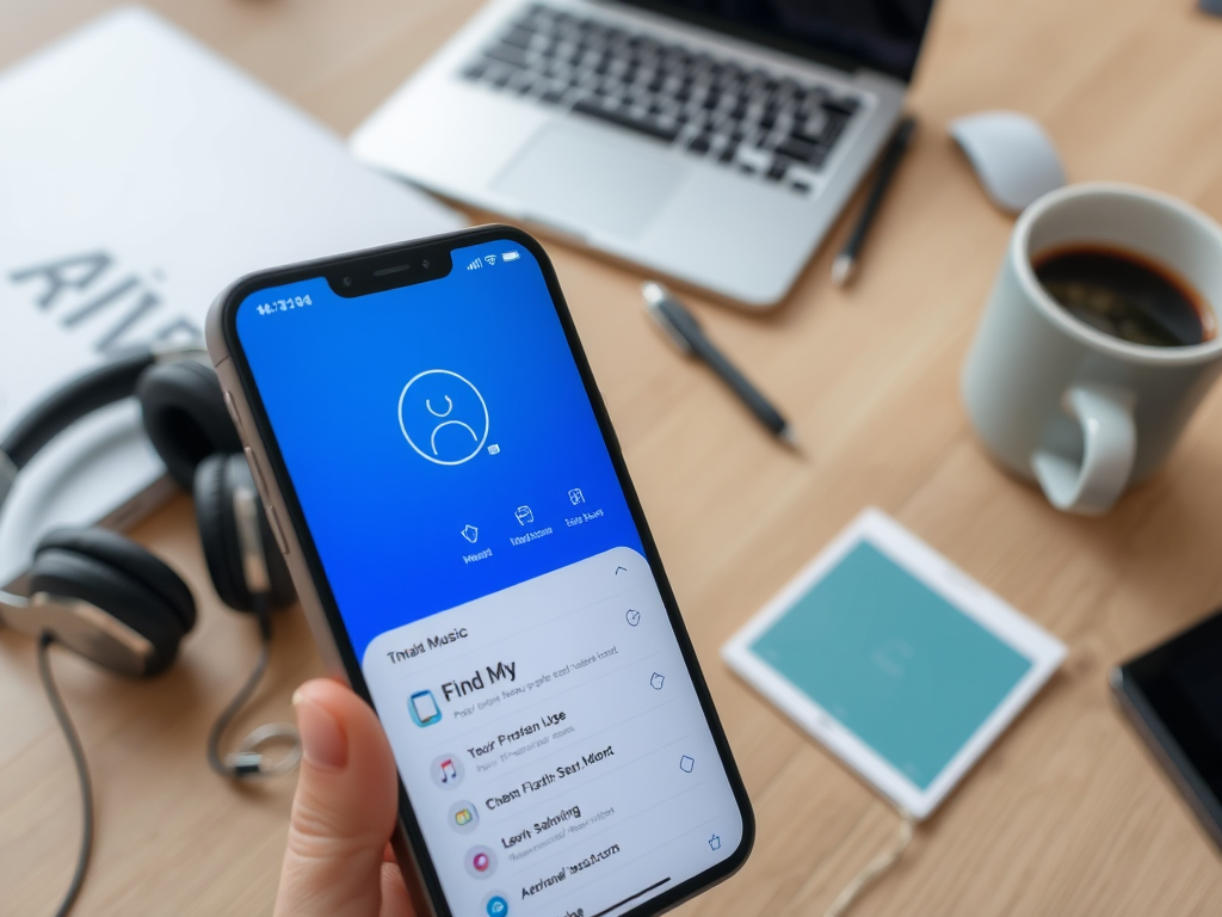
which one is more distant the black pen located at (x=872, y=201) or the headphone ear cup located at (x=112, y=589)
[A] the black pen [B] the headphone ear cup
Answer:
A
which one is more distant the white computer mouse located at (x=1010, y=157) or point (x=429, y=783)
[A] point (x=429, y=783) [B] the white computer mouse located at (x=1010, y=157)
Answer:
B
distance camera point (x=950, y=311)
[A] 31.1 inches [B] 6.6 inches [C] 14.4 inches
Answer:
A
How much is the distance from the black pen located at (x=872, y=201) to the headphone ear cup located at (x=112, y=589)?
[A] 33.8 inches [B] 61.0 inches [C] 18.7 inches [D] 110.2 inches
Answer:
C
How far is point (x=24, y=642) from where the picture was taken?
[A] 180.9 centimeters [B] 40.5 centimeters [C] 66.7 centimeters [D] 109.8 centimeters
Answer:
C
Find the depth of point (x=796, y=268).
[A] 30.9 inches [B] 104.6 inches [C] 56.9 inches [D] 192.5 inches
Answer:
A
